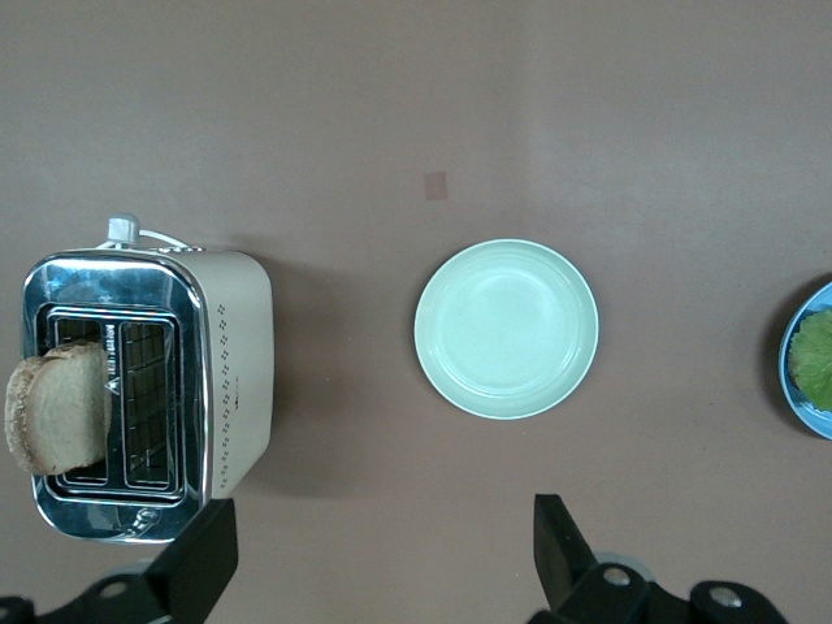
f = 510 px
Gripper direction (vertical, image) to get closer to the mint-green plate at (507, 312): up.
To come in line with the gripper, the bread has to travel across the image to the right.
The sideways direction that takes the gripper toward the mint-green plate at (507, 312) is right.
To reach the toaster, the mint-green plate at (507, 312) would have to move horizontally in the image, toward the left.
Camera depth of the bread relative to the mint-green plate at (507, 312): closer.
